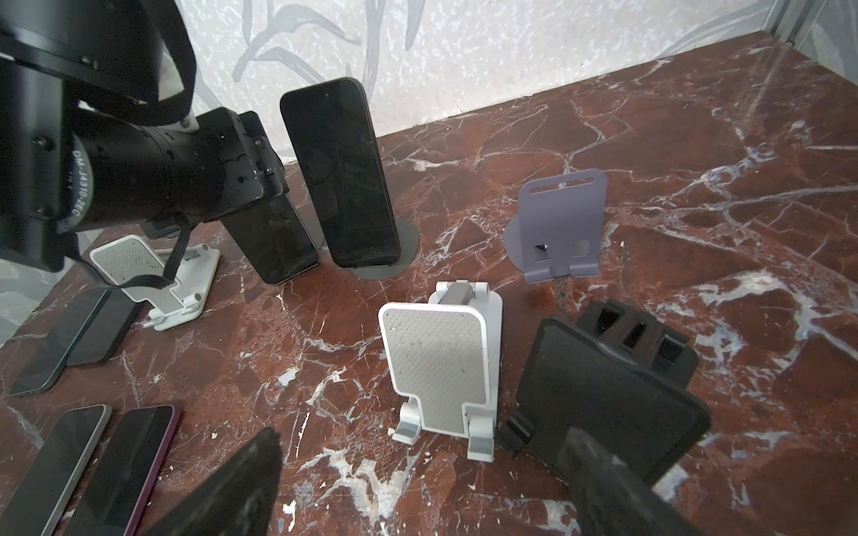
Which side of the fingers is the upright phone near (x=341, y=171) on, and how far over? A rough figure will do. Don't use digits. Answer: sixty-one millimetres left
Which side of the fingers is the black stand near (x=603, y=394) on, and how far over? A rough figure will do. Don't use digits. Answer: eighty-six millimetres right
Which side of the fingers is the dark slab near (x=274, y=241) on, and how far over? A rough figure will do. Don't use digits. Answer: one hundred fifty-five millimetres left
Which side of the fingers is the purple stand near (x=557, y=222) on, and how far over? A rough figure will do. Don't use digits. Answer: one hundred eight millimetres right
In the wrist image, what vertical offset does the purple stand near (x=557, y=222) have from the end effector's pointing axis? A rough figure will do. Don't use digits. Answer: fifteen millimetres up
